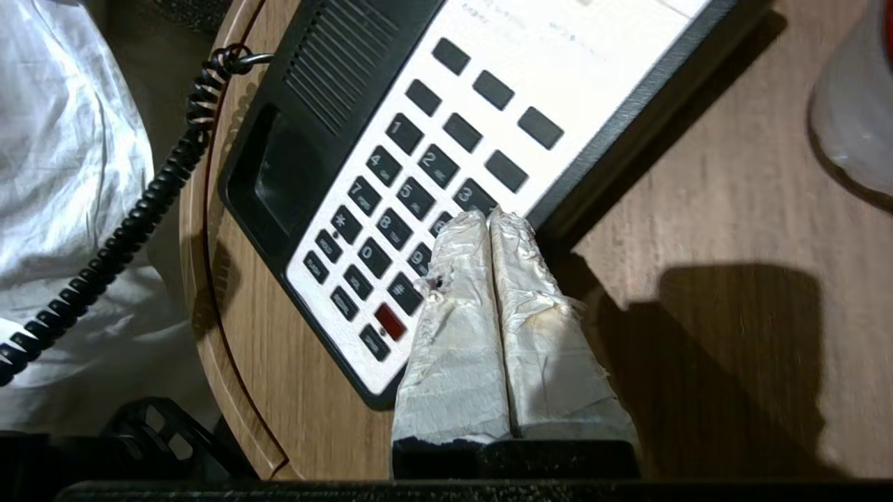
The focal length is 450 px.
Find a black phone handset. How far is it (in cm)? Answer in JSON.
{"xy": [231, 61], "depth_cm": 26.4}
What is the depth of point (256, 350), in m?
0.27
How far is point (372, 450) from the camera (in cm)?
21.9
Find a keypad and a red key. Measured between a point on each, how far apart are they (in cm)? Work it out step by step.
Keypad: at (392, 225), depth: about 17.9 cm
Red key: at (392, 325), depth: about 18.2 cm
Offset across the image: about 4.0 cm
Depth offset = 18.2 - 17.9 = 0.3 cm
Distance = sqrt(offset across the image^2 + depth offset^2) = sqrt(4.0^2 + 0.3^2) = 4.0 cm
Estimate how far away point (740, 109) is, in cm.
16.0
